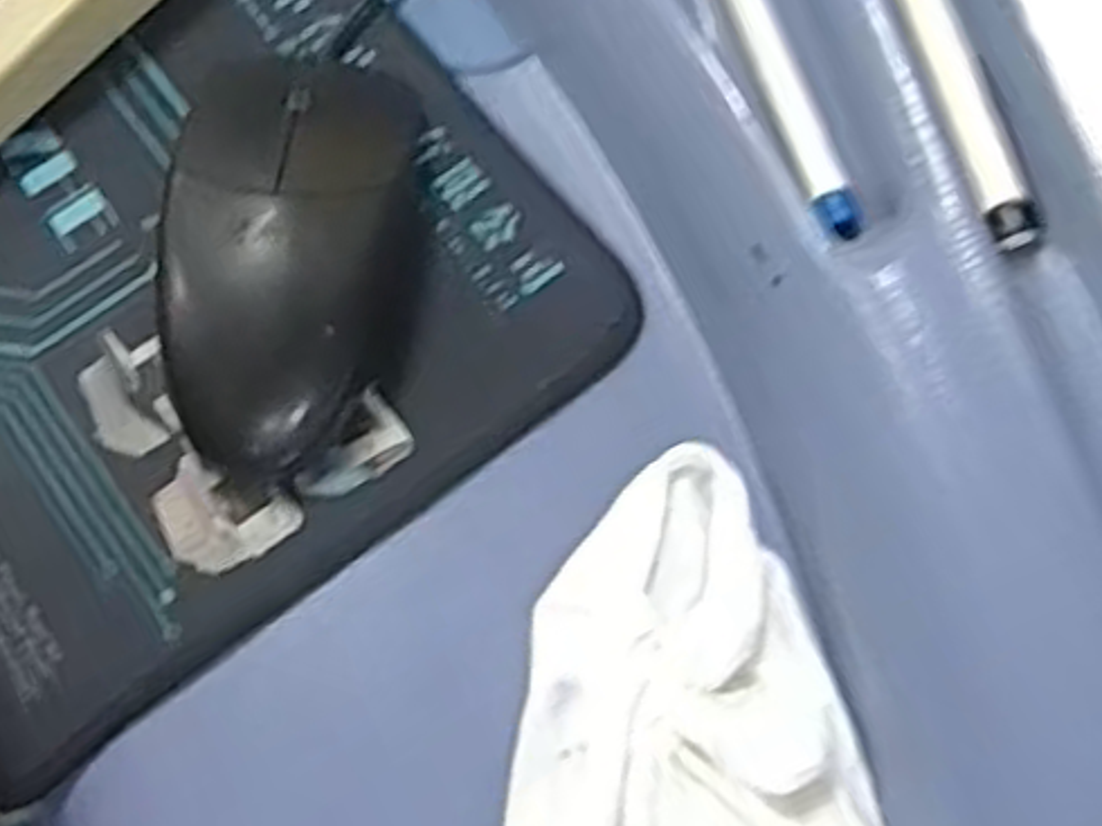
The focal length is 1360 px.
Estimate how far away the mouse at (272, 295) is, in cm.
33.4
